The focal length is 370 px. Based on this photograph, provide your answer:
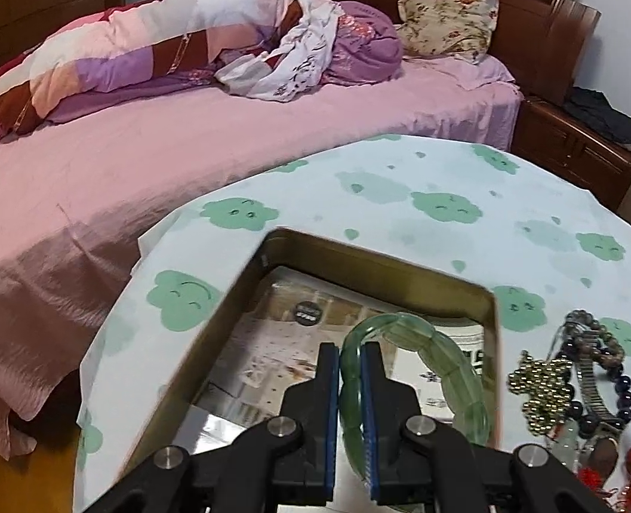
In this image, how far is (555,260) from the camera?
0.290m

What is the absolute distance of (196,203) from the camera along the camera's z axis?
1.038 ft

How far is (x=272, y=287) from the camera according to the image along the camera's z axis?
24.8cm

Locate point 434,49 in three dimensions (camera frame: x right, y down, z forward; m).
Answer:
(0.462, -0.833, 1.245)

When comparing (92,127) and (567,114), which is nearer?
(92,127)

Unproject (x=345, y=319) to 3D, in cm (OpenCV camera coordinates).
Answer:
(2.0, 4.1, 23.7)

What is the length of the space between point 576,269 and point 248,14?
99.7cm

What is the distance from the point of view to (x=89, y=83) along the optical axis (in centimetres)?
78.4

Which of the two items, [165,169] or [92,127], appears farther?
[92,127]

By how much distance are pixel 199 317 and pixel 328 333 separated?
8.3 centimetres

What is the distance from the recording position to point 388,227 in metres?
0.308

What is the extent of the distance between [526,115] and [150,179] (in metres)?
1.329

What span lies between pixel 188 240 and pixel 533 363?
26.6cm

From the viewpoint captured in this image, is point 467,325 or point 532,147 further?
point 532,147

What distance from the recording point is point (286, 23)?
0.940 m

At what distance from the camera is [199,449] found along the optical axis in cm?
16.4

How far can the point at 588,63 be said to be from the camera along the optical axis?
112.4 centimetres
